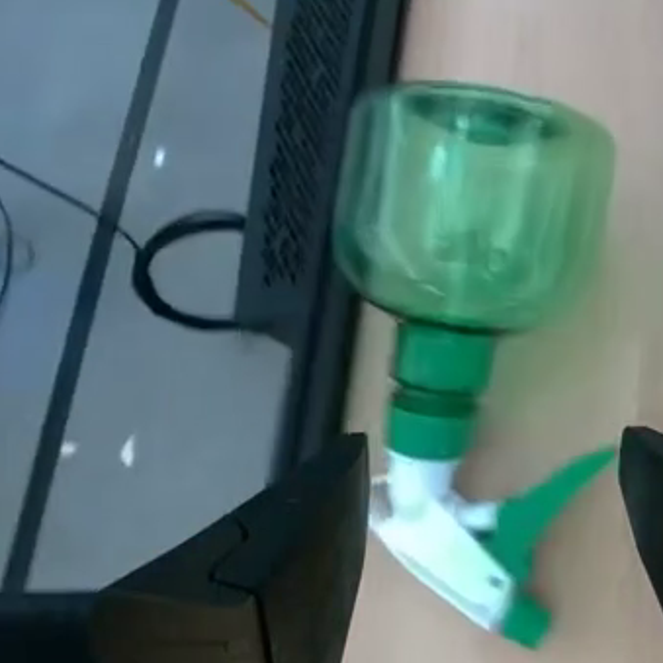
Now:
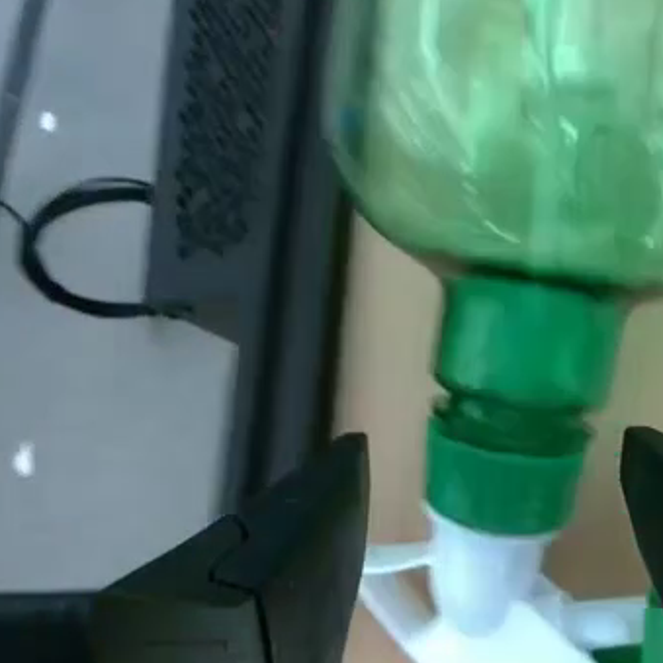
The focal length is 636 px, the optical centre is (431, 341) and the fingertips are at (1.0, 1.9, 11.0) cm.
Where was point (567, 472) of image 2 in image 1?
[464, 426]
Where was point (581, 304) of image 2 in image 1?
[473, 338]
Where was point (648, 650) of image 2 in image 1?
[498, 528]
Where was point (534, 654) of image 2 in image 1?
[440, 530]
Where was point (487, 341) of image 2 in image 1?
[421, 358]
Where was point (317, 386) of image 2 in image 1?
[336, 380]
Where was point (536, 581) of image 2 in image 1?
[447, 491]
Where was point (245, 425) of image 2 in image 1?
[291, 413]
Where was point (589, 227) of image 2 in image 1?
[472, 301]
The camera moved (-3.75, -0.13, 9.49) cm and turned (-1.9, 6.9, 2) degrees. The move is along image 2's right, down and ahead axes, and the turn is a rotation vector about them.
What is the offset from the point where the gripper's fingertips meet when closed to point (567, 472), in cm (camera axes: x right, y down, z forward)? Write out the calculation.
Same point in image 1: (464, 426)
Lens distortion: small
Corrected for the turn = (464, 426) rotated by (1.9, -6.9, -2) degrees = (390, 405)
Shift in x = 390 - 567 = -177 px
Pixels from centre = 390 - 431 = -41 px
Depth = (focal length * move right - pixels from centre * move ahead) / shift = (636 * (-3.75) - (-41) * 9.49) / (-177) = (-2385 - (-389.09)) / (-177) = -1995.91 / (-177) = 11.3 cm
Right of the camera = (x - centre x) * depth / focal length = (567 - 431) * 11.3 / 636 = 2.4 cm
Down from the camera = (y - centre y) * depth / focal length = (472 - 341) * 11.3 / 636 = 2.3 cm
From the fingertips = (right, down, depth) - fingertips = (2.4, 2.3, 11.3) - (1.0, 1.9, 11.0) = (1.4, 0.4, 0.3) cm
Between the fingers? yes
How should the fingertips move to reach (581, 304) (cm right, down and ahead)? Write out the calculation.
Same point in image 1: (473, 338)
Lens distortion: small
Corrected for the turn = (473, 338) rotated by (1.9, -6.9, -2) degrees = (396, 317)
Shift in x = 396 - 581 = -185 px
Pixels from centre = 396 - 431 = -35 px
Depth = (focal length * move right - pixels from centre * move ahead) / shift = (636 * (-3.75) - (-35) * 9.49) / (-185) = (-2385 - (-332.15)) / (-185) = -2052.85 / (-185) = 11.1 cm
Right of the camera = (x - centre x) * depth / focal length = (581 - 431) * 11.1 / 636 = 2.6 cm
Down from the camera = (y - centre y) * depth / focal length = (304 - 341) * 11.1 / 636 = -0.6 cm
From the fingertips = (right, down, depth) - fingertips = (2.6, -0.6, 11.1) - (1.0, 1.9, 11.0) = (1.6, -2.5, 0.1) cm
Between the fingers? no
